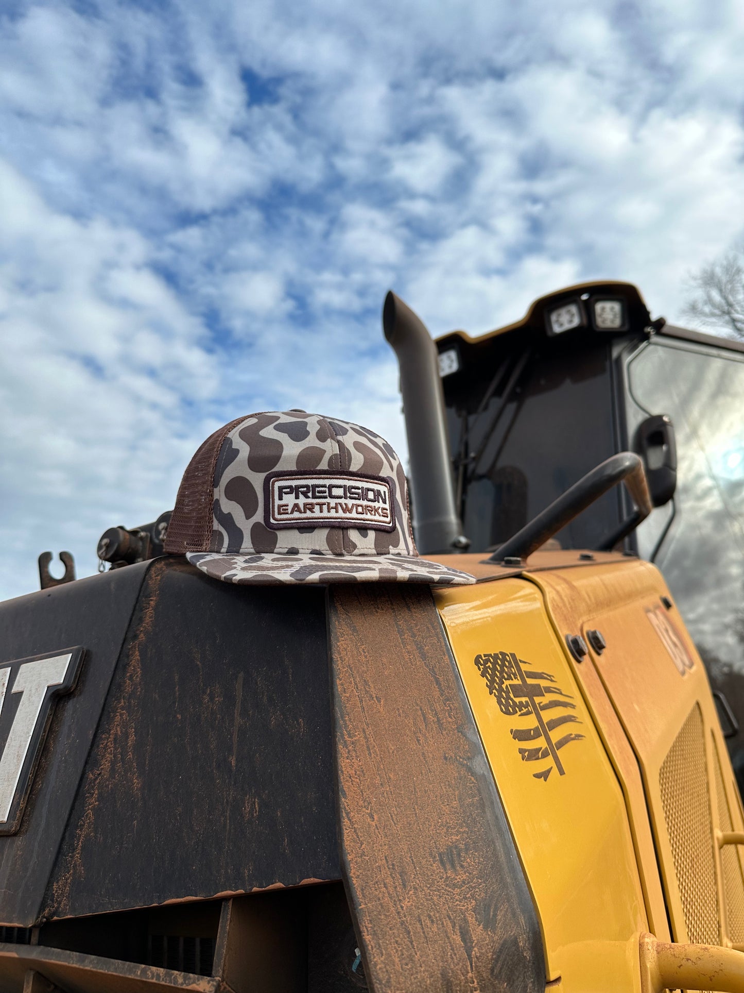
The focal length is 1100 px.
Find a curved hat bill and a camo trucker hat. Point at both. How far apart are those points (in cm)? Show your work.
Curved hat bill: at (324, 568), depth ≈ 81.8 cm
Camo trucker hat: at (298, 505), depth ≈ 87.0 cm
Offset across the image ≈ 5.1 cm
Depth offset = 87.0 - 81.8 = 5.2 cm
Straight-line distance = sqrt(offset across the image^2 + depth offset^2) = sqrt(5.1^2 + 5.2^2) = 7.3 cm
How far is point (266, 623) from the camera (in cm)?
83.3
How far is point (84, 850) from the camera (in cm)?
80.8
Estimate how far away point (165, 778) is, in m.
0.81
